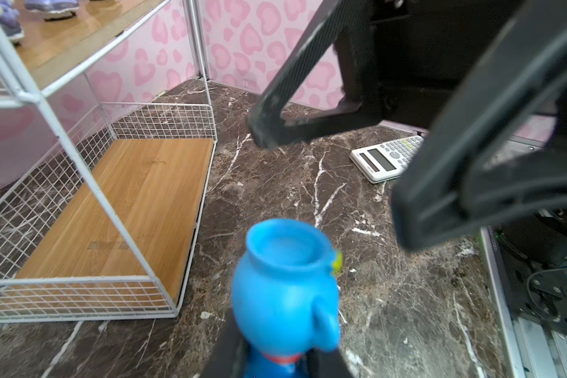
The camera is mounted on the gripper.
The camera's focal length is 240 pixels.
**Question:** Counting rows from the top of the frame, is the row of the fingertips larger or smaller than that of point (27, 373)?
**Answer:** smaller

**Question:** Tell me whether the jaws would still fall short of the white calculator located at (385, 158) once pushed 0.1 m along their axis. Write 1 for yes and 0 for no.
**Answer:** 1

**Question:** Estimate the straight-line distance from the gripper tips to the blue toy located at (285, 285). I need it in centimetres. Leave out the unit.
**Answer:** 5

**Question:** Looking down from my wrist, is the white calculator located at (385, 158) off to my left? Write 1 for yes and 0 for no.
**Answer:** 0

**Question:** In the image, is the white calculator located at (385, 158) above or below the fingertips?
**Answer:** above

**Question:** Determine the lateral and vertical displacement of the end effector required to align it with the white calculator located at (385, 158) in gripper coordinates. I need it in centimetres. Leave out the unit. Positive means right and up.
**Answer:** 20, -10

